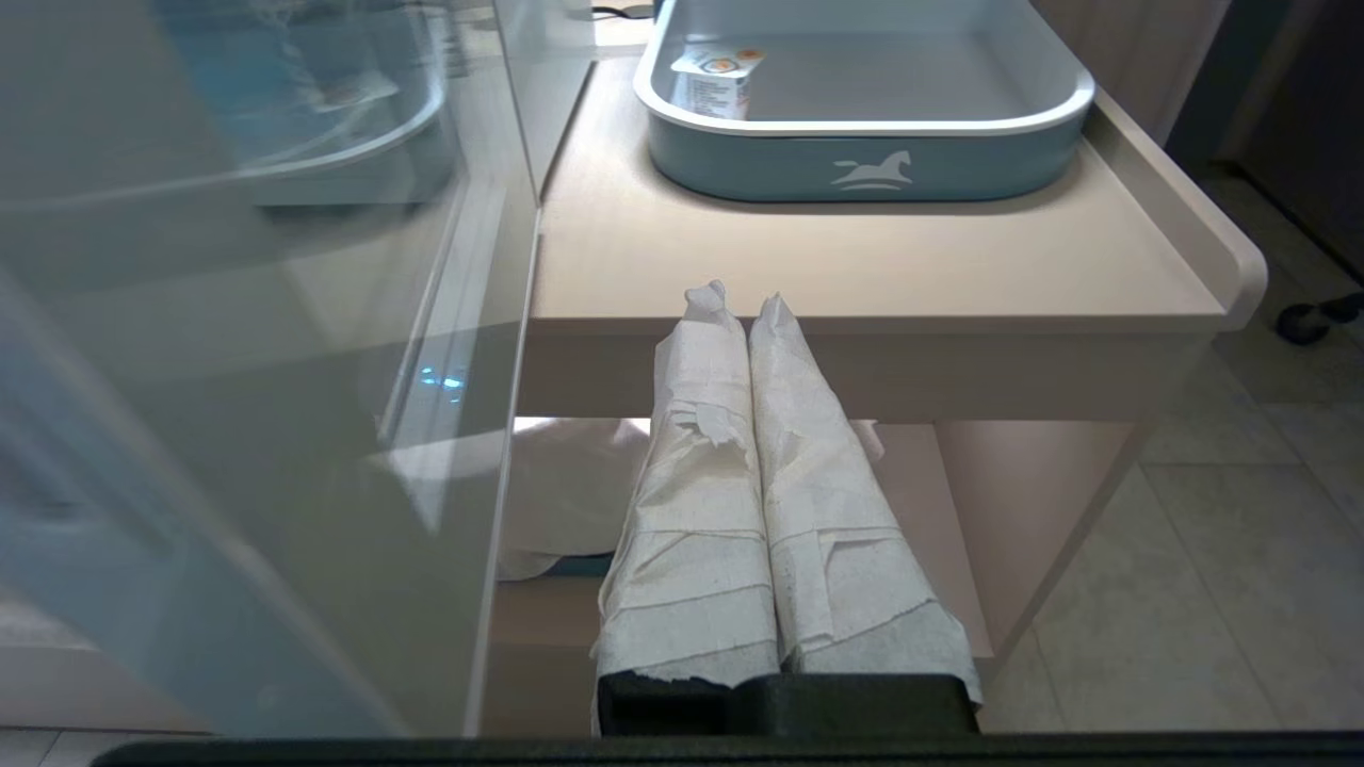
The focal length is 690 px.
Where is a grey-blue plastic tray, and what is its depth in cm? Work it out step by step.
Pixel: (864, 160)
Edges: (639, 102), (1090, 102)
Apparent size = 1090 - 639 = 451 px
True size ≈ 32.5 cm
Depth = focal length × true size / apparent size = 690 × 32.5 / 451 = 49.7 cm
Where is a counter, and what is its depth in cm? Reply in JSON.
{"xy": [875, 267], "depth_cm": 45.9}
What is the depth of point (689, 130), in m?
0.503
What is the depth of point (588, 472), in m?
0.738
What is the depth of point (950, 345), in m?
0.439
